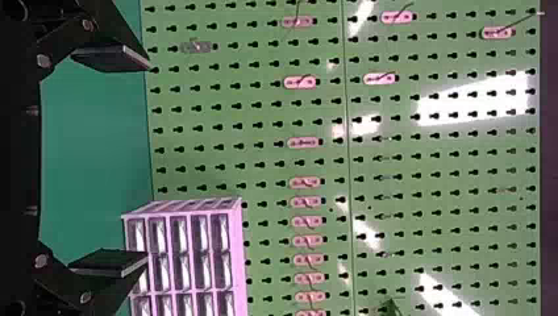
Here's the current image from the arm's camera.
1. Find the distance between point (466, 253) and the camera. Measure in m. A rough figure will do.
0.73 m
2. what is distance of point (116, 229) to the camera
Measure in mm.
537 mm
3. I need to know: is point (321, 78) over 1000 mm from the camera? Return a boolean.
false
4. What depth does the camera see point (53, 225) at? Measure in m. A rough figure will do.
0.39 m
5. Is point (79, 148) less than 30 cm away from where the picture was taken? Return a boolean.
false
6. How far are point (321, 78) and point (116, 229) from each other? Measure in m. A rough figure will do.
0.56 m
